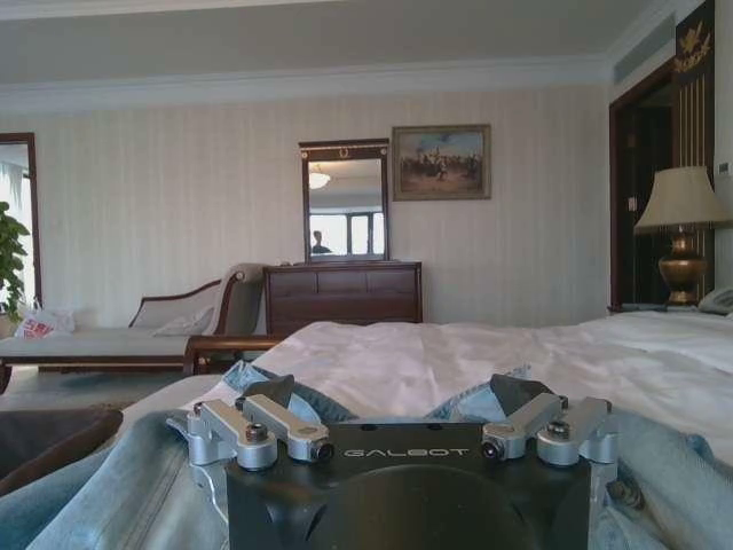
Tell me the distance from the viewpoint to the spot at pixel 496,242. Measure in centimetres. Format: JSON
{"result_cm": 372.2}

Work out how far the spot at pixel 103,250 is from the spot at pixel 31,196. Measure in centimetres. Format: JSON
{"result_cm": 78.6}

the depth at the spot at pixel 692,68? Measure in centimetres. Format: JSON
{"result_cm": 259.8}

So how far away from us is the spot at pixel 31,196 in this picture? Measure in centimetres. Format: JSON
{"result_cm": 386.0}

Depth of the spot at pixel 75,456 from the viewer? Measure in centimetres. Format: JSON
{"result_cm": 53.9}

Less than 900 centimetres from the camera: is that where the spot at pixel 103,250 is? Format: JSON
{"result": true}

